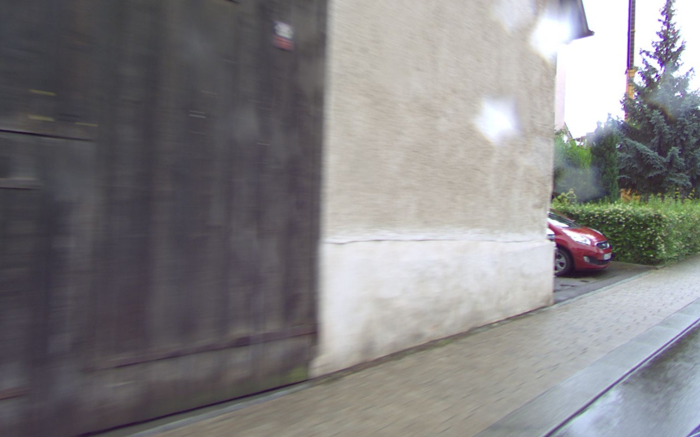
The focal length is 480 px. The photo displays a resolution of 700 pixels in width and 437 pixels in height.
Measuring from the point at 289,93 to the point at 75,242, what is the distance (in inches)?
74.2

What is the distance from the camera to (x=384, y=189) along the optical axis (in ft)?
15.2

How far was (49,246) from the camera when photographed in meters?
2.60

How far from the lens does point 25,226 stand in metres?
2.52

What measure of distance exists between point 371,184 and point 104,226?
2.42m

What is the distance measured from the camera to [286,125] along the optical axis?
3759 millimetres

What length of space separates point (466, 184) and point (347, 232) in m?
1.91

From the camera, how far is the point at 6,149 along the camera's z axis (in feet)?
7.99

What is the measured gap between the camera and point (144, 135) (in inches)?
117

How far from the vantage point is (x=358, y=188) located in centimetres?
439

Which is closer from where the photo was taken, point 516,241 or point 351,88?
point 351,88

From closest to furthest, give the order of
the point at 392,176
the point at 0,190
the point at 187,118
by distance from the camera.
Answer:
the point at 0,190 < the point at 187,118 < the point at 392,176

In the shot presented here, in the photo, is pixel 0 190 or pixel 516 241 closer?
pixel 0 190

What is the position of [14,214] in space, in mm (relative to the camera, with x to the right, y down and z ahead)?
(-1828, -17, 2479)

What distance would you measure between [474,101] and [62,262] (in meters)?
4.57

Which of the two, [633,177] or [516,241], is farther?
[633,177]

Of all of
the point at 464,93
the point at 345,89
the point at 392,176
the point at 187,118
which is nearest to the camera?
the point at 187,118

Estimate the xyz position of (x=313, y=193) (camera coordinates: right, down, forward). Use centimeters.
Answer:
(-31, -20, 396)

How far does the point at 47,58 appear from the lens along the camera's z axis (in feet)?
8.27

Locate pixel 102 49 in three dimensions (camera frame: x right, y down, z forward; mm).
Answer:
(-1502, -988, 2778)

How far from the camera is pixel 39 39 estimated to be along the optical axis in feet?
8.20

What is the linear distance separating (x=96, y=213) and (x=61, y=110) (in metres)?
0.61

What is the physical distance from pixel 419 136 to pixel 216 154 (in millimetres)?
2337
